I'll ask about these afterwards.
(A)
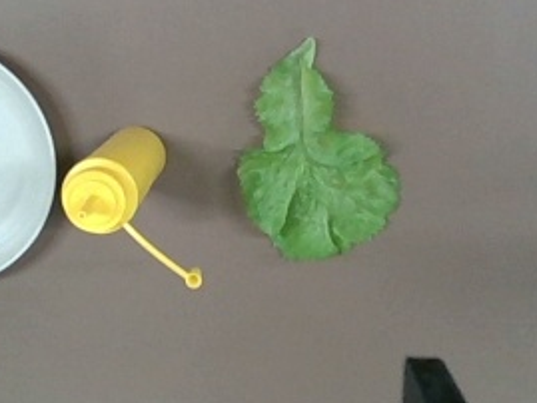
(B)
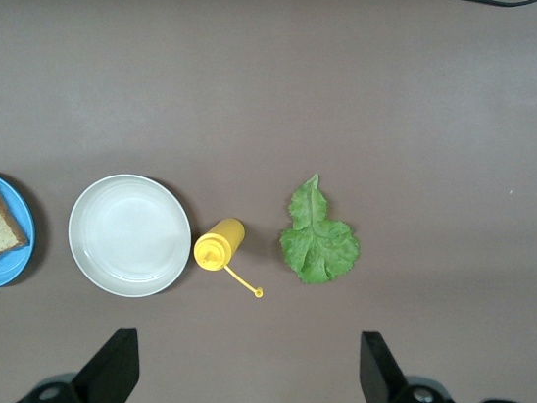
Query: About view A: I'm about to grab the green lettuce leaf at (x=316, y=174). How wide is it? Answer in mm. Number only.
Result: 96
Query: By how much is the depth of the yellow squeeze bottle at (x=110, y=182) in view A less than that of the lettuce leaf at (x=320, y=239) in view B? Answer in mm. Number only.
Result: 129
